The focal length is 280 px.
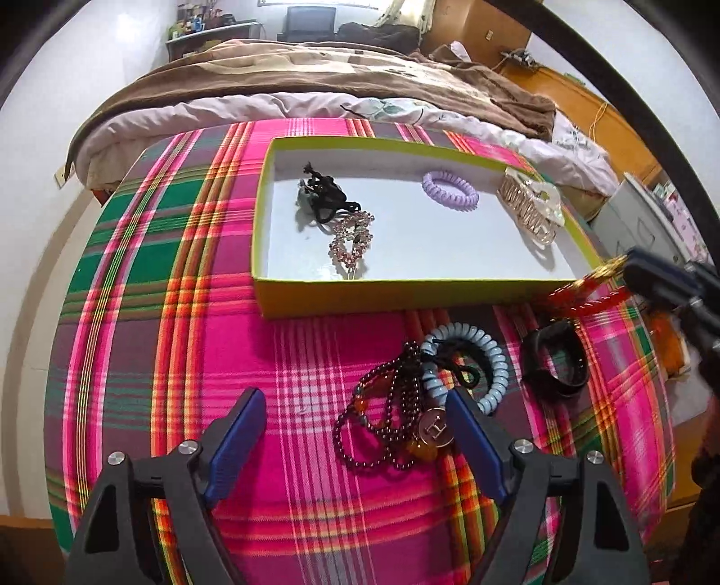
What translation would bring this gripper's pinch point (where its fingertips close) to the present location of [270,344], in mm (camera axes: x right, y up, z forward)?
(-44, 20, 5)

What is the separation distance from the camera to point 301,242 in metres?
0.169

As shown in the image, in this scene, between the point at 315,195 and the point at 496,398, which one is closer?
the point at 496,398

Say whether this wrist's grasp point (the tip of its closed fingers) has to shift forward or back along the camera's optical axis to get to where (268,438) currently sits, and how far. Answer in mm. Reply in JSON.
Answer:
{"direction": "back", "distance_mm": 18}

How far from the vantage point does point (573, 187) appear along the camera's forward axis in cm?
66.9

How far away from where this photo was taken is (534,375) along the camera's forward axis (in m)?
0.135

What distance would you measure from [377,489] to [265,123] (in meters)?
0.367

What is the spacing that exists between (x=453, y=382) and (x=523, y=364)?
0.053m

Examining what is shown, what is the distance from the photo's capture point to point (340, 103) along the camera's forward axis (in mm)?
460

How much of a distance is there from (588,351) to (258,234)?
10.09 inches

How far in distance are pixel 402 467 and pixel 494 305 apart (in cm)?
12.2

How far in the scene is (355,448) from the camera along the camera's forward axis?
0.117 meters

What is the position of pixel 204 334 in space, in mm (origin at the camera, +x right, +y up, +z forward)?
(-81, -11, 132)

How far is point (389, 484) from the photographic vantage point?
4.33 inches

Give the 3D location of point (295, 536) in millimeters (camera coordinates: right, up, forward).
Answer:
(-27, -98, 91)

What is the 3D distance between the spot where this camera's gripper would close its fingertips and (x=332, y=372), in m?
0.014

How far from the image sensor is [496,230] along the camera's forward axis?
0.211 metres

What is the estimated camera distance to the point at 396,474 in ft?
0.370

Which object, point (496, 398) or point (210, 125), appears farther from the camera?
point (210, 125)

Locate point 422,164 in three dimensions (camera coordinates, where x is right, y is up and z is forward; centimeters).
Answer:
(6.1, 13.9, 22.4)

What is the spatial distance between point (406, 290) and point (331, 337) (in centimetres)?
4.5

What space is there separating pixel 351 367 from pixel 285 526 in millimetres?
85

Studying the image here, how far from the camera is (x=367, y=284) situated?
123mm

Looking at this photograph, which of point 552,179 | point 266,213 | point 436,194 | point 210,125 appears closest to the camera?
point 266,213

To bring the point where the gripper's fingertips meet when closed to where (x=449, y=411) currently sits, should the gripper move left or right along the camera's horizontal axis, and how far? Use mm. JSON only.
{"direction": "right", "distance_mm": 41}

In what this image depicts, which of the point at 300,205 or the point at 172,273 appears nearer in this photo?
the point at 172,273

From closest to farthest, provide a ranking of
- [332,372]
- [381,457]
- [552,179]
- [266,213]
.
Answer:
[381,457], [332,372], [266,213], [552,179]
